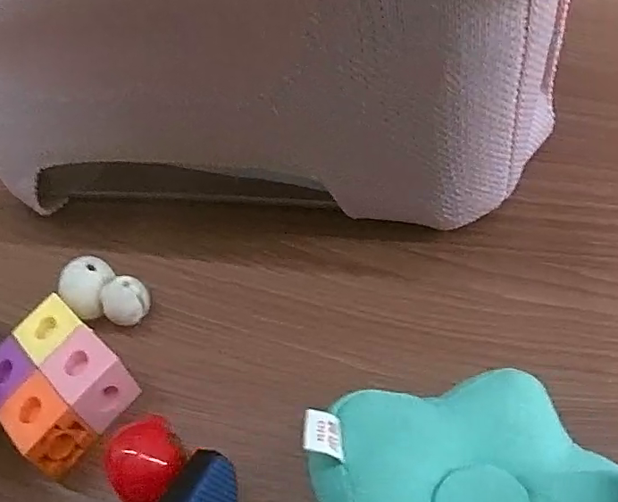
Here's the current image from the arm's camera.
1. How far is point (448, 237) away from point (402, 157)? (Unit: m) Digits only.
0.040
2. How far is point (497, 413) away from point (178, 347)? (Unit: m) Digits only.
0.098
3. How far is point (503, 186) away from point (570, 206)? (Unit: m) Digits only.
0.038
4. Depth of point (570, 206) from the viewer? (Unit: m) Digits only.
0.186
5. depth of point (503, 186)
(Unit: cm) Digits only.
16.9
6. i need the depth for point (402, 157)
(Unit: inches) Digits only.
6.1
